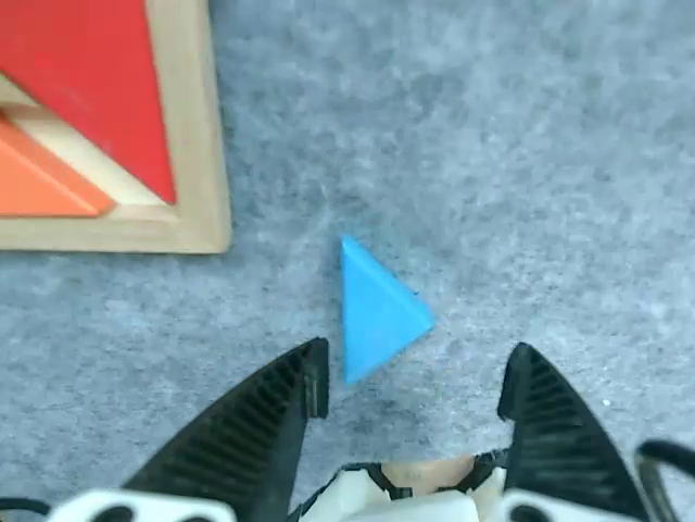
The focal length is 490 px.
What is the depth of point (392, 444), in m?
0.17
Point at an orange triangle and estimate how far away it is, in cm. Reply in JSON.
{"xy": [39, 185], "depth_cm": 11.2}
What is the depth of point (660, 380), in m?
0.15
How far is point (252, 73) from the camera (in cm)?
10.9
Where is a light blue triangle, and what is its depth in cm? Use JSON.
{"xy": [384, 315], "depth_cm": 13.1}
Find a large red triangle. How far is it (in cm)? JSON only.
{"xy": [78, 54], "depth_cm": 9.9}
